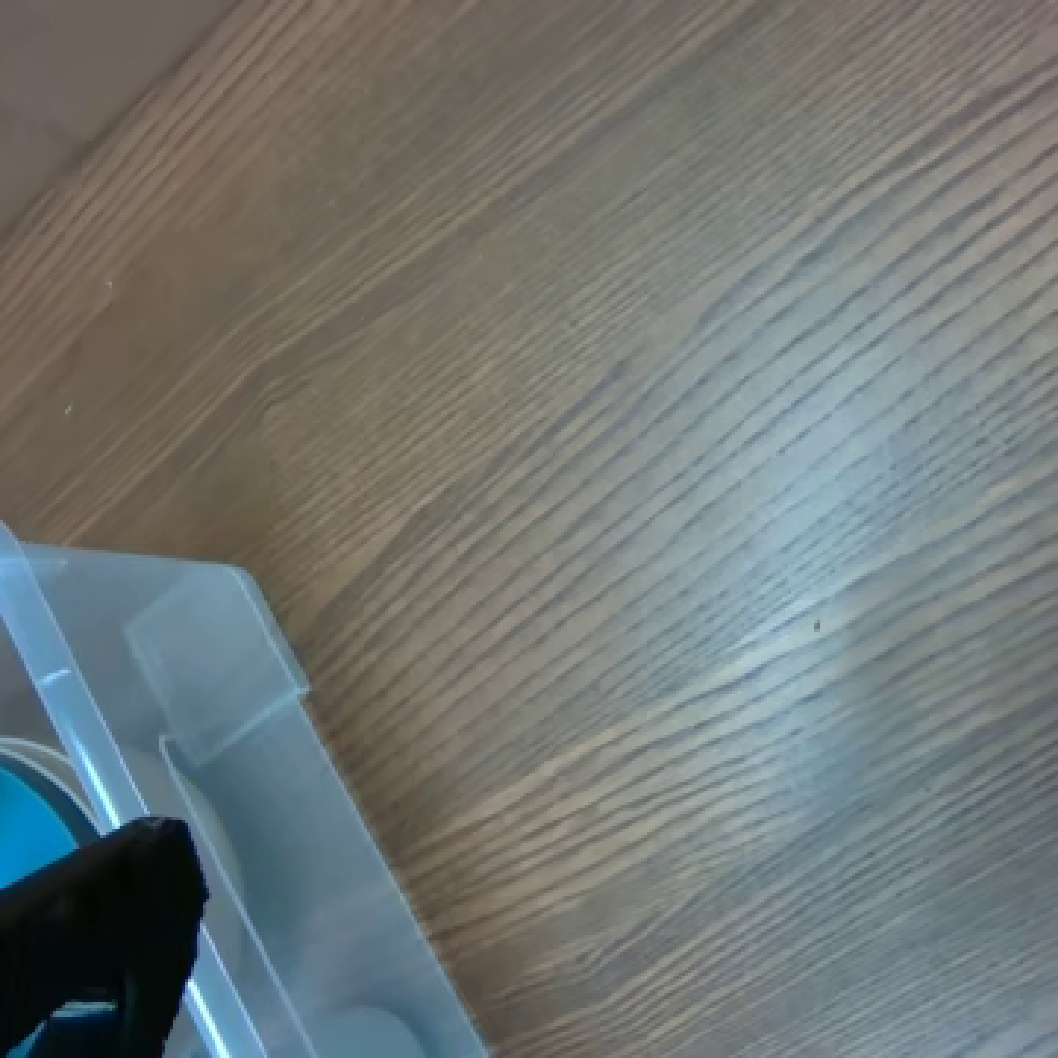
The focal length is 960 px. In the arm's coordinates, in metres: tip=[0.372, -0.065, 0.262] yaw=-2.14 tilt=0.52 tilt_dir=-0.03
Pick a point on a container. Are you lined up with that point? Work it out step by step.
Container: pixel (166, 621)
Spot straight below the gripper: (846, 628)
Offset right in the image ≈ -0.297 m
Offset up in the image ≈ -0.006 m
Image right, in the arm's axes = (cos(yaw), sin(yaw)) = (cos(-2.14), sin(-2.14)) = (-0.539, -0.842)
Image up, in the arm's axes = (-sin(yaw), cos(yaw)) = (0.842, -0.539)
Move = offset right × image right + offset up × image up = -0.297 × (-0.539, -0.842) + (-0.006) × (0.842, -0.539) = (0.155, 0.253) m
Target = tip + move = (0.372, -0.065) + (0.155, 0.253) = (0.527, 0.188) m
Length of the move = √(0.155² + 0.253²) = 0.297 m
Lined up (within 0.02 m)? 0.297 ≥ 0.02, so no
